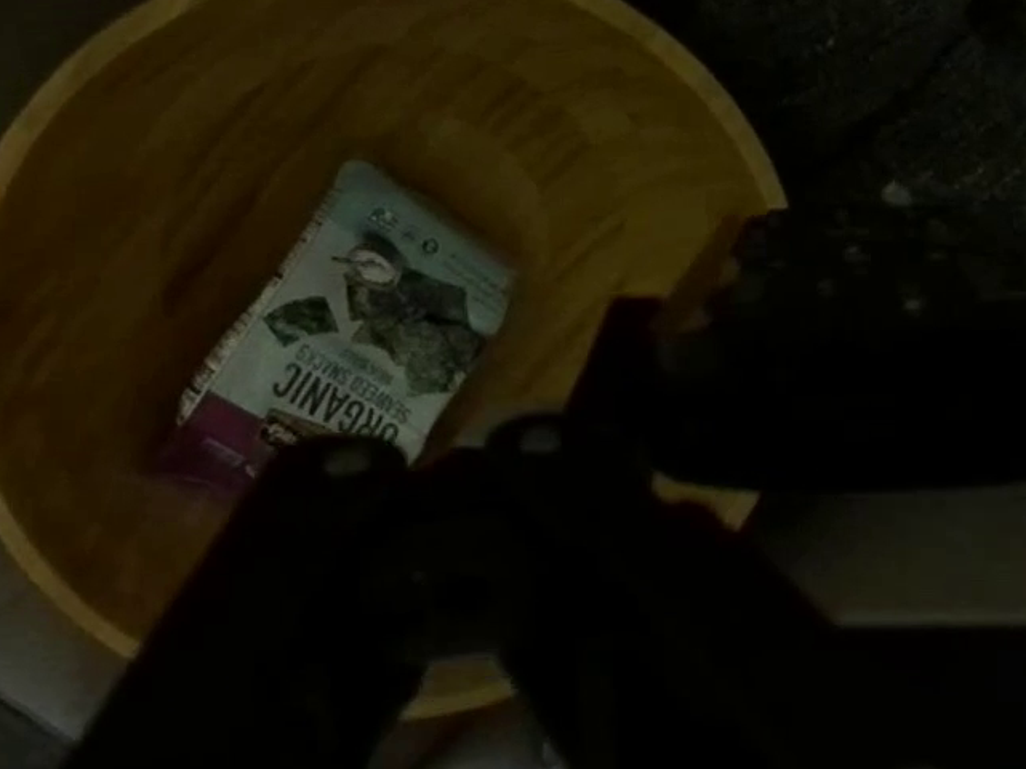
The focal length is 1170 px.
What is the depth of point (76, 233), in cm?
40.7
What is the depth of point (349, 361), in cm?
46.6
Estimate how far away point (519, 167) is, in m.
0.492
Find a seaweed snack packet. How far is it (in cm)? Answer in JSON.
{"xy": [367, 314], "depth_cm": 46.7}
